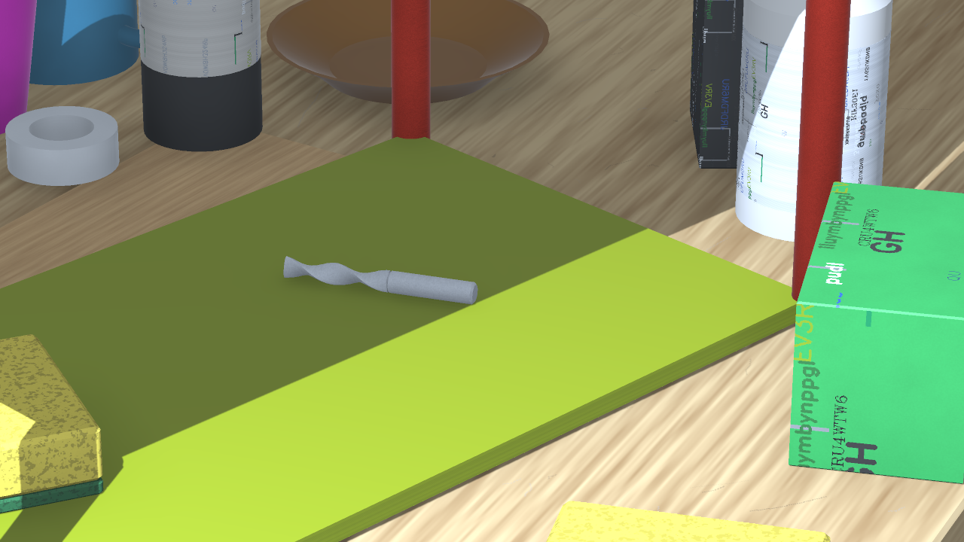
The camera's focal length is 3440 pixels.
How far from the camera would you say the surface at (321, 531) is? Give it in centimeters. No need to be exact.
136
Quick one: depth of the surface at (355, 4)? Give it in centimeters. No need to be exact.
186
Which is closer: the plate seen at (363, 44), the surface at (108, 306)?
surface at (108, 306)
Tell me how far into the scene the surface at (790, 238) sits, measured from the camera. Give it in centimeters. No need to be exact.
163
Depth estimate for the surface at (789, 436), please. Give it in centimeters. No need to be exact.
145
What depth does the camera see the surface at (586, 516) at? Give it in centimeters. No need to be exact.
132
Compute the depth of the surface at (720, 302) in camera coordinates. Give it in centimeters. No need to be exact.
154
What is the Euclidean distance between the surface at (789, 436) and the plate seen at (363, 44)? Give it in centimeters. No need to be exact.
47
